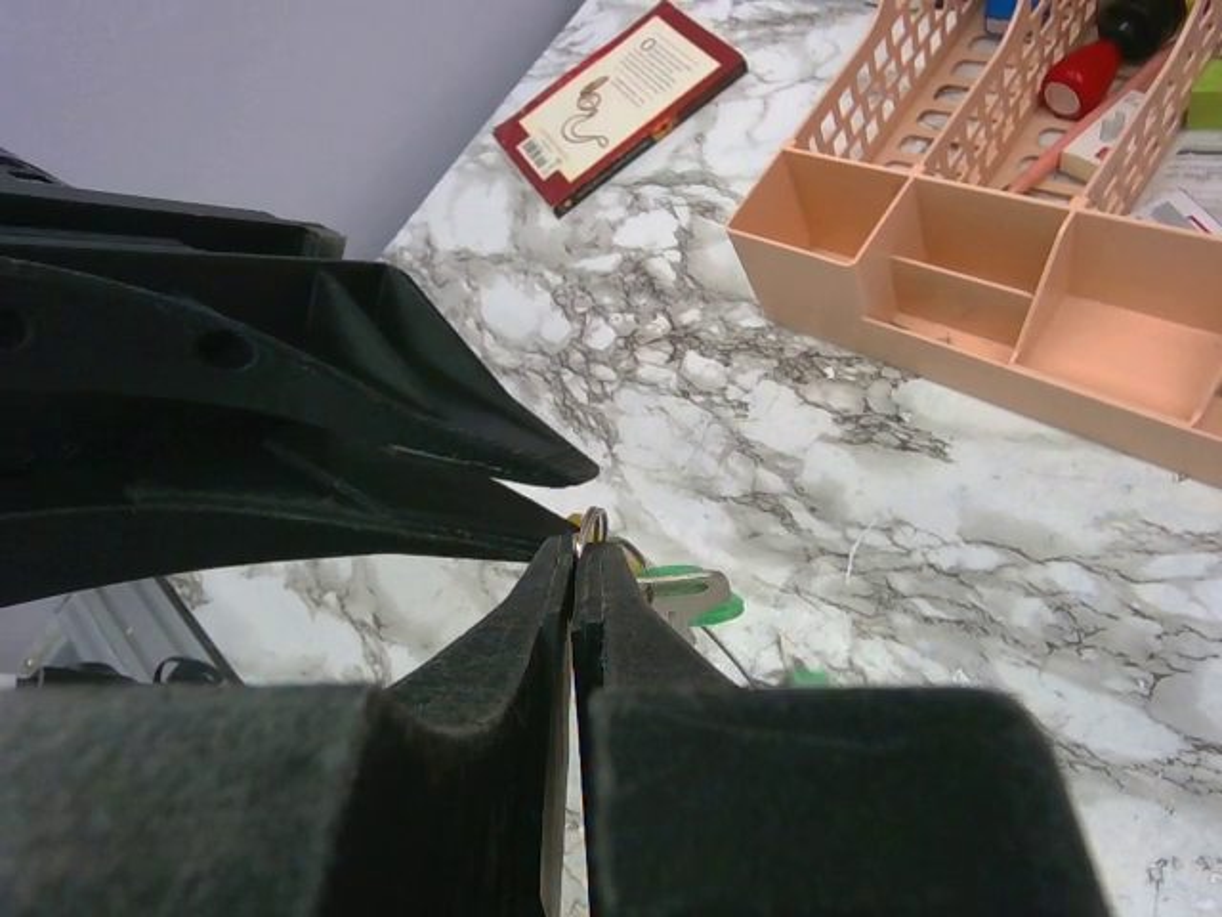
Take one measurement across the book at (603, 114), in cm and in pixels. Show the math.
Physical span ≈ 19.7 cm
Edges: (523, 175), (710, 33)
Span in the image = √((710 - 523)² + (175 - 33)²) = 235 px
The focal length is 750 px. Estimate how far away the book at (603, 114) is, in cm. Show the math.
Depth = focal length × physical span / span in the image = 750 × 19.7 / 235 = 62.9 cm
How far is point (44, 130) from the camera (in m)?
0.541
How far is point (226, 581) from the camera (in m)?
0.609
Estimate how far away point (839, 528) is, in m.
0.416
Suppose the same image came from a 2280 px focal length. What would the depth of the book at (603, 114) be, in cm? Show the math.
Depth = focal length × physical span / span in the image = 2280 × 19.7 / 235 = 191.1 cm
